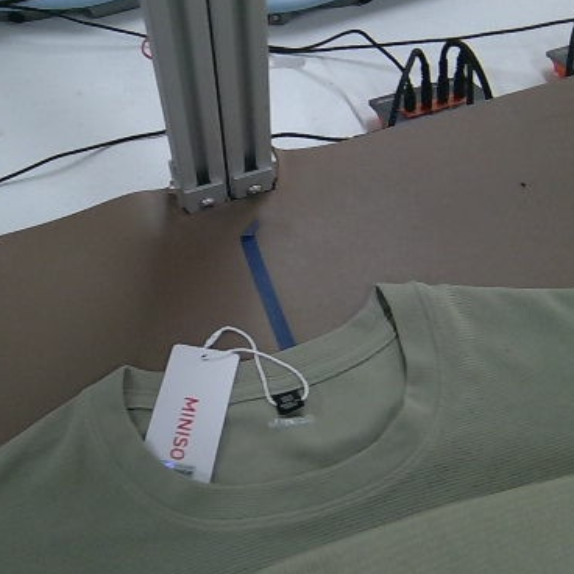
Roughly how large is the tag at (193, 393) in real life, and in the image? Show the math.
Actual span: about 7.3 cm
Edges: (175, 470), (204, 349)
Apparent span = sqrt((204 - 175)^2 + (470 - 349)^2) = 124 px
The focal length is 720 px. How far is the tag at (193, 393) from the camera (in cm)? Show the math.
Depth = focal length * actual span / apparent span = 720 * 7.3 / 124 = 42.4 cm
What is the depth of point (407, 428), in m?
0.393
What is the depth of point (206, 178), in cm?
46.9
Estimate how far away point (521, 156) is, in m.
0.489
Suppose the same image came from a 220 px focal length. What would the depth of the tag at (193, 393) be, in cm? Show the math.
Depth = focal length * actual span / apparent span = 220 * 7.3 / 124 = 13.0 cm
